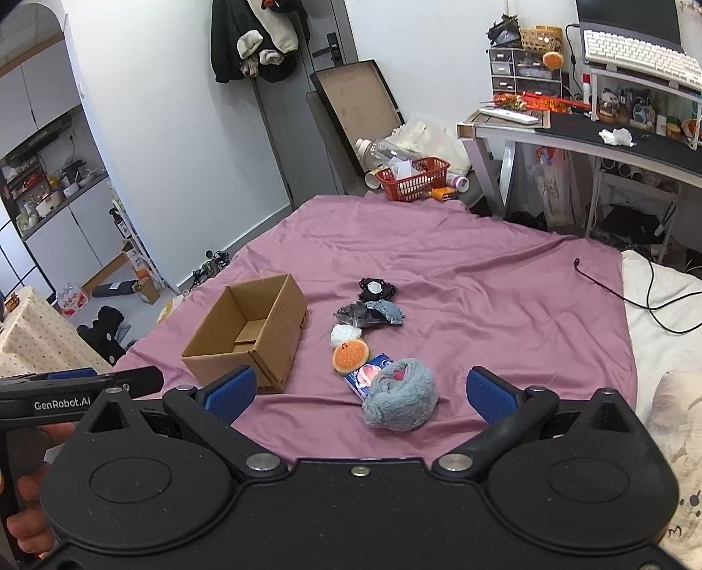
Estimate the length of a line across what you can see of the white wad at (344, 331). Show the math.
Real size ≈ 4.6 cm
Opposite edges: (329, 338), (357, 327)
Apparent size = √((357 - 329)² + (338 - 327)²) = 30 px
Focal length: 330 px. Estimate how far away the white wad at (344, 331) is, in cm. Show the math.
Depth = focal length × real size / apparent size = 330 × 4.6 / 30 = 50.6 cm
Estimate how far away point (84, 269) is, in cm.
193.0
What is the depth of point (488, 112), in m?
0.664
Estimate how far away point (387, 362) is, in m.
0.460
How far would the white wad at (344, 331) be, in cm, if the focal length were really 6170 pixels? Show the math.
Depth = focal length × real size / apparent size = 6170 × 4.6 / 30 = 946.1 cm
